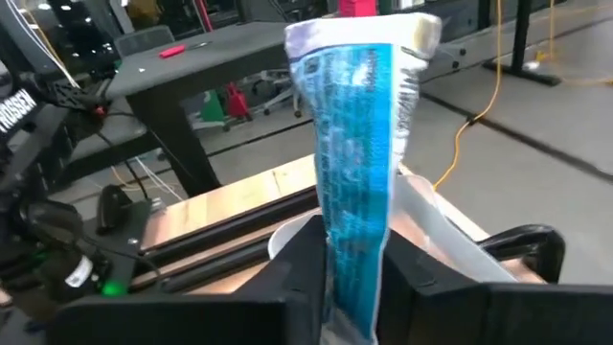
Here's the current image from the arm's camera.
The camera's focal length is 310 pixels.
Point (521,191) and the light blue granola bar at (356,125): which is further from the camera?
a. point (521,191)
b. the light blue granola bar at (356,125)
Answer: a. point (521,191)
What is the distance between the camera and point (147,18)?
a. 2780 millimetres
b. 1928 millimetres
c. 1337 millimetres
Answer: a. 2780 millimetres
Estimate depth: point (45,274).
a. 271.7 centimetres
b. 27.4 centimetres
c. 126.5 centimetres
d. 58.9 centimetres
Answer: b. 27.4 centimetres
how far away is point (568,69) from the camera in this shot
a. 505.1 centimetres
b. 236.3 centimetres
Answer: b. 236.3 centimetres
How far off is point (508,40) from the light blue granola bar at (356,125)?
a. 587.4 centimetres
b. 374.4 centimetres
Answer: b. 374.4 centimetres
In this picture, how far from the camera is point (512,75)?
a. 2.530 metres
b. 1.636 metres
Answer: a. 2.530 metres
